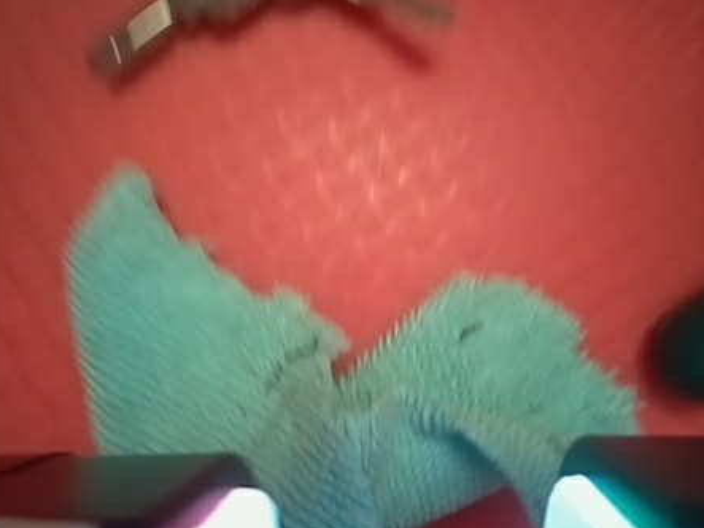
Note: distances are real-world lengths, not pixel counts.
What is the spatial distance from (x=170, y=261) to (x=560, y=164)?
92mm

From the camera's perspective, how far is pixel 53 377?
0.362 feet

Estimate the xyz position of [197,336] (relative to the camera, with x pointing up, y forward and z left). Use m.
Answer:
(-0.015, 0.111, 0.032)

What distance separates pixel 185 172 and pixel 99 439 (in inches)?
2.35

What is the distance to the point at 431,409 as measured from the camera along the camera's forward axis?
10.0cm

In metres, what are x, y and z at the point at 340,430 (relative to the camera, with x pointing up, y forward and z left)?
(-0.032, 0.099, 0.002)

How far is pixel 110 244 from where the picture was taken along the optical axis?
114mm

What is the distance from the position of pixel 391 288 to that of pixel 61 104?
8.3cm

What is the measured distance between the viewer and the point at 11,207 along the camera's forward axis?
11.4 cm

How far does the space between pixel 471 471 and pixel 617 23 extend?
116mm

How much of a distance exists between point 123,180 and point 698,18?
0.492 ft

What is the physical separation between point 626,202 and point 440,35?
2.37 inches

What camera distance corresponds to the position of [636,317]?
0.12m

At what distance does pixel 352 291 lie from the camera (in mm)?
117

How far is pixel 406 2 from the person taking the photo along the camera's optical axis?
11.9 centimetres

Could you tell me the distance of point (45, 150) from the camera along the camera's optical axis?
0.12 m

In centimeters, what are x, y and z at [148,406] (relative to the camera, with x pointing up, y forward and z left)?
(-2.9, 10.7, 4.2)

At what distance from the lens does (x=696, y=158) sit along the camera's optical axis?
126 mm
